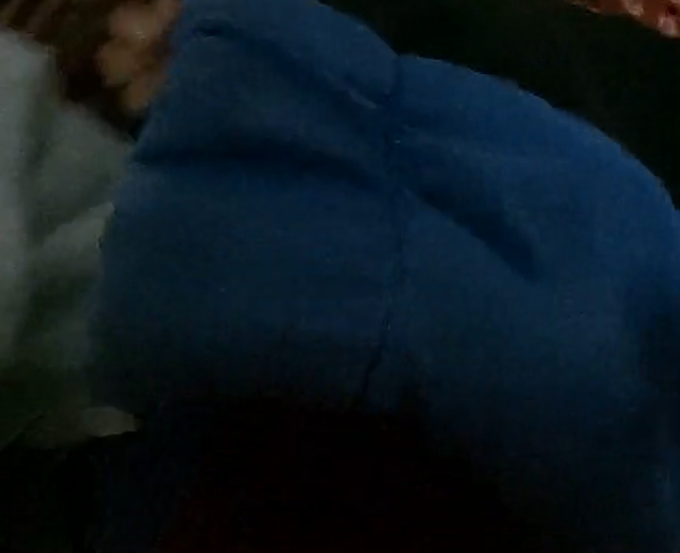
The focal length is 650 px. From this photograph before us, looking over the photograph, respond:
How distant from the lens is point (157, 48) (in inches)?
5.43

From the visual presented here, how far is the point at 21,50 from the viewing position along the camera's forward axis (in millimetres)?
106

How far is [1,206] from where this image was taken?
0.299 feet

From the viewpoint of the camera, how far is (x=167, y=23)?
139 mm

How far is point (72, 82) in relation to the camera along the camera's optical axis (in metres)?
0.13

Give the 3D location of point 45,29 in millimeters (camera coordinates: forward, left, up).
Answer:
(130, 70, 51)

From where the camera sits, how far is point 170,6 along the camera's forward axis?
0.460ft

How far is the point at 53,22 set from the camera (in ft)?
0.43

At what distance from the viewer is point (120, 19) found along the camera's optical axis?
0.14 meters

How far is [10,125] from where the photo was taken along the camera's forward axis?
0.329 ft
